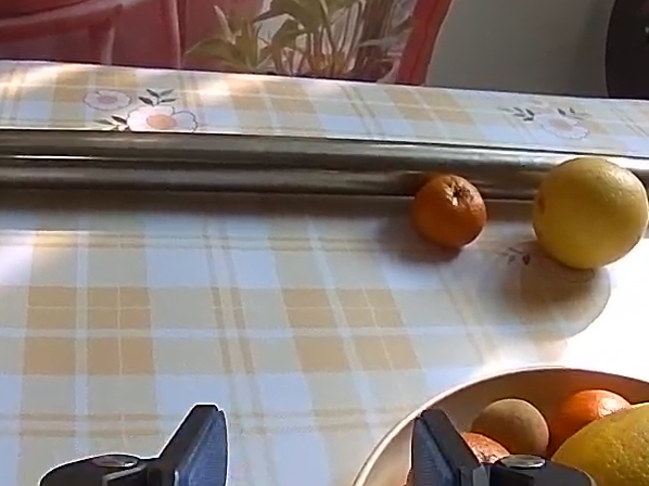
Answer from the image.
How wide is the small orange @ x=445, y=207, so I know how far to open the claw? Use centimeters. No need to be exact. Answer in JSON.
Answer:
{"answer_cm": 4}
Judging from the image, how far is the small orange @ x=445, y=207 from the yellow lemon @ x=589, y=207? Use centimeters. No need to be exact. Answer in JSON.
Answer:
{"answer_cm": 7}
